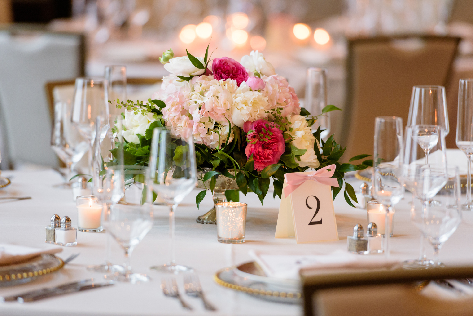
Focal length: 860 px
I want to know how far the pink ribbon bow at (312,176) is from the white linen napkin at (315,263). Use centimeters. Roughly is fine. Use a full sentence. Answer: From the pink ribbon bow at (312,176) to the white linen napkin at (315,263) it is 34 centimeters.
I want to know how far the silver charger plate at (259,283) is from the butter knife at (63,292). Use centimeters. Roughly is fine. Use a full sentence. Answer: From the silver charger plate at (259,283) to the butter knife at (63,292) it is 28 centimeters.
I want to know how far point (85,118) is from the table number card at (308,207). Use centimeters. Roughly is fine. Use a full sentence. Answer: From point (85,118) to the table number card at (308,207) it is 74 centimeters.
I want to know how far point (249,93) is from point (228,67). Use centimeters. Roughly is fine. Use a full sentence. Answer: From point (249,93) to point (228,67) it is 9 centimeters.
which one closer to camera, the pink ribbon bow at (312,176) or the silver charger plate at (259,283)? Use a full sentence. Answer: Of the pink ribbon bow at (312,176) and the silver charger plate at (259,283), the one in front from the camera's view is the silver charger plate.
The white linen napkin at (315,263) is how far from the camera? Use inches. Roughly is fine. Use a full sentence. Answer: Relative to the camera, the white linen napkin at (315,263) sits at a depth of 50 inches.
